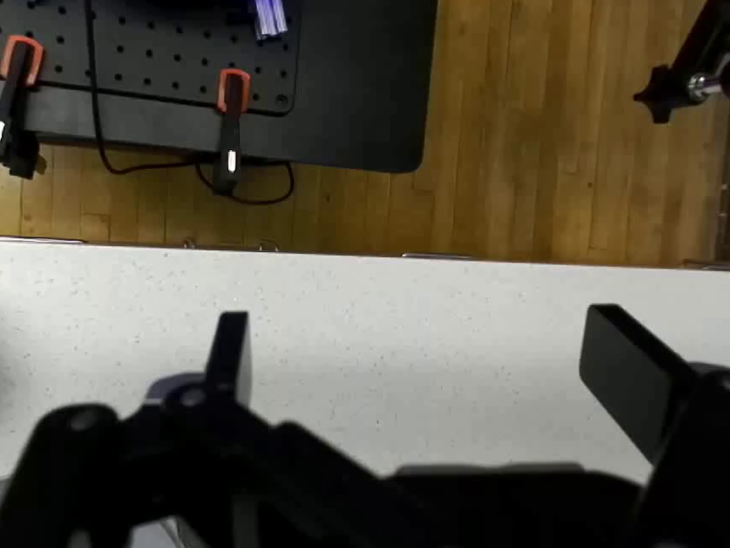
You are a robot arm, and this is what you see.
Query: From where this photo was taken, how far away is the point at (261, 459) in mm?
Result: 89
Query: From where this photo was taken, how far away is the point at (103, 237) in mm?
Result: 1323
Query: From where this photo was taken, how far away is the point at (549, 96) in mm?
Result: 1663
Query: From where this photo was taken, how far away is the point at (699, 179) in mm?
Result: 1866
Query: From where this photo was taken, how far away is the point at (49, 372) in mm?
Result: 478
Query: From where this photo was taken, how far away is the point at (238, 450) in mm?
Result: 92
